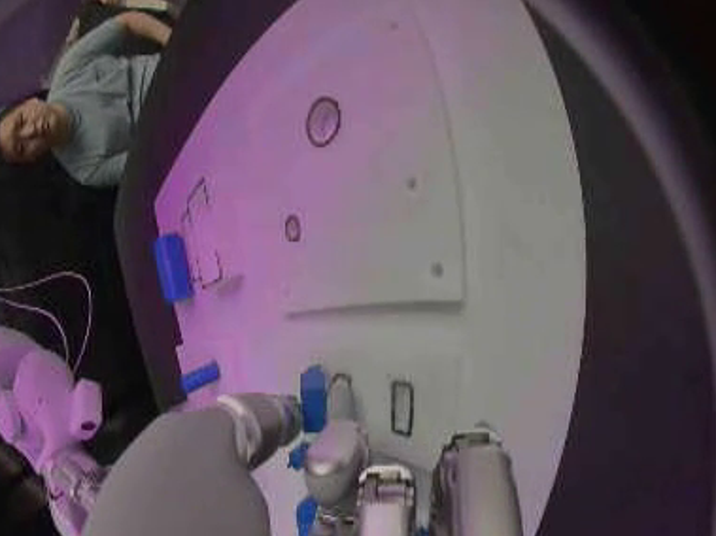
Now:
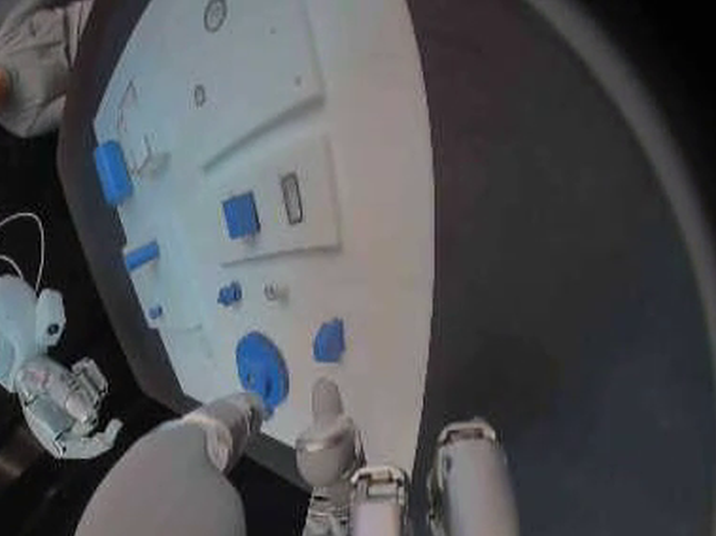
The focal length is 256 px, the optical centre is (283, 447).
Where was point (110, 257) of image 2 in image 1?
[163, 350]
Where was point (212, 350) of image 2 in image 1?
[268, 489]
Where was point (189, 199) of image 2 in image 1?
[265, 341]
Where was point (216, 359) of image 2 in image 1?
[271, 499]
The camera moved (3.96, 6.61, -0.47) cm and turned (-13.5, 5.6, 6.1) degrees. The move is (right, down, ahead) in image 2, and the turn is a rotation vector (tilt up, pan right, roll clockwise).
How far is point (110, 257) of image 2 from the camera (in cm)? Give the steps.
Same point in image 1: (163, 350)
Lens distortion: too large to triangulate
Depth ≈ 34.4 cm
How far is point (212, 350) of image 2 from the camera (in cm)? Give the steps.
Same point in image 1: (268, 489)
Lens distortion: too large to triangulate
Depth ≈ 28.8 cm
